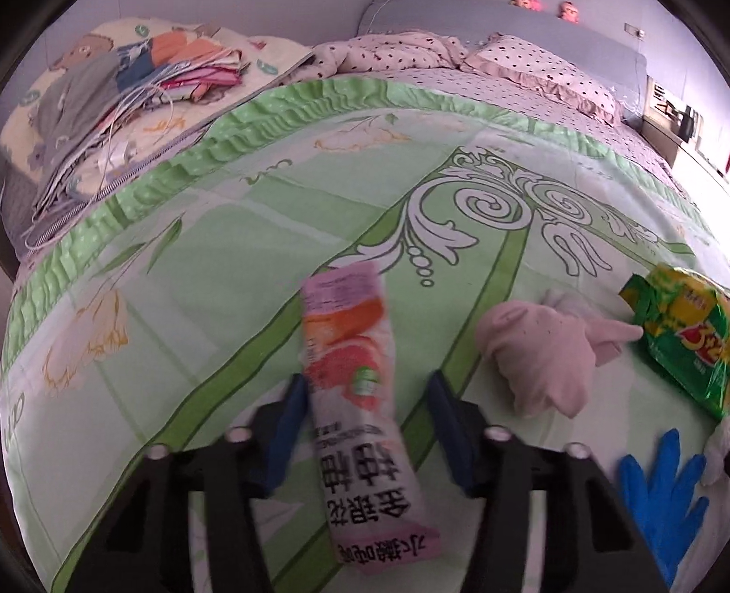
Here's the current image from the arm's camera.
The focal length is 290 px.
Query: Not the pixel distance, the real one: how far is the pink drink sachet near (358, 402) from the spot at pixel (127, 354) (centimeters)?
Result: 14.3cm
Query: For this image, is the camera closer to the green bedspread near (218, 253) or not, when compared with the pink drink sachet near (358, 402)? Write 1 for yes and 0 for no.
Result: 0
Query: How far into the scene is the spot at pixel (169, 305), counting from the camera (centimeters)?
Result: 14.8cm
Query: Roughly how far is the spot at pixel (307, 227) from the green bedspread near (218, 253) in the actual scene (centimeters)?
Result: 6.5cm
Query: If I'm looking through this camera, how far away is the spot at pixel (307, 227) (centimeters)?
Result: 19.1cm
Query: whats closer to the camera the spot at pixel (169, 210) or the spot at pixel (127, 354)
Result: The spot at pixel (127, 354)
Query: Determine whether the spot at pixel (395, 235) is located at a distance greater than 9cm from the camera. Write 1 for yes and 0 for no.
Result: 1
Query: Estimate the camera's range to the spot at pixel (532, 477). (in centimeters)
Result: 5.8cm
